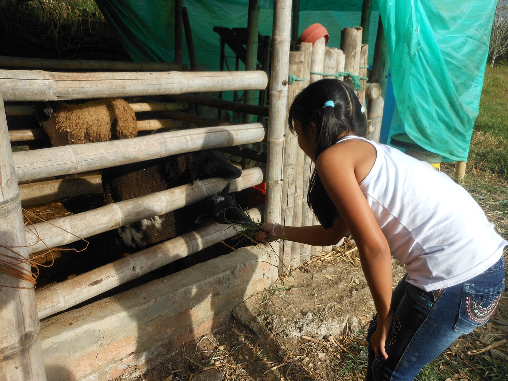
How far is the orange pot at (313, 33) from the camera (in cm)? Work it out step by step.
Endpoints: (297, 40), (329, 37)
True span ≈ 27.7 cm
Apparent span = √((329 − 297)² + (40 − 37)²) = 32 px
Focal length ≈ 380 px
Depth = focal length × true span / apparent span = 380 × 27.7 / 32 = 328.9 cm
